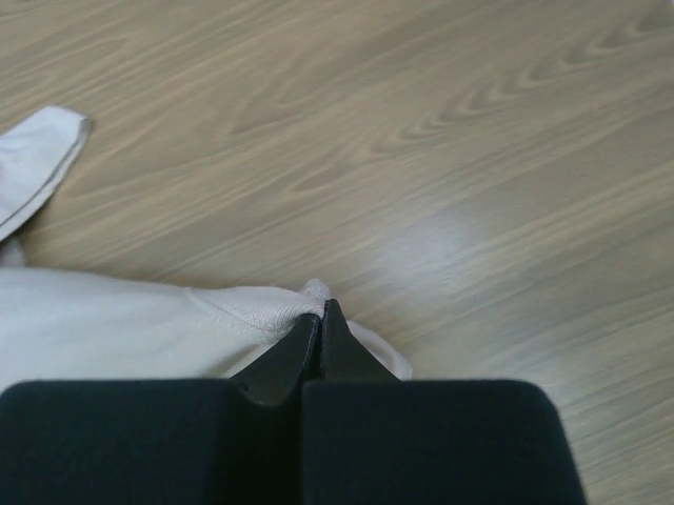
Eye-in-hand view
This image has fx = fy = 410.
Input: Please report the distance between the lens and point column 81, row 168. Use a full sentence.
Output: Looking through the camera, point column 81, row 168 is about 30.1 centimeters away.
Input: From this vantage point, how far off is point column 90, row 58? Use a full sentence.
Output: From the look of it, point column 90, row 58 is 31.3 centimeters from the camera.
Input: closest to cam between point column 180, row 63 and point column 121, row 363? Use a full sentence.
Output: Depth-wise, of point column 180, row 63 and point column 121, row 363, the nearer is point column 121, row 363.
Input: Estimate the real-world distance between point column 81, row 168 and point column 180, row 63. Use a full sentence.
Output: In the real scene, point column 81, row 168 and point column 180, row 63 are separated by 10.7 centimeters, point to point.
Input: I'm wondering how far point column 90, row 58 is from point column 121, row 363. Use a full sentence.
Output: Point column 121, row 363 and point column 90, row 58 sit about 23.1 centimeters from each other.
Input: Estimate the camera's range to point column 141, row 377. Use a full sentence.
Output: Relative to the camera, point column 141, row 377 sits at a depth of 26.3 centimeters.
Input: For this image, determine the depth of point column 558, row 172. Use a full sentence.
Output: The camera sees point column 558, row 172 at a depth of 26.6 centimeters.
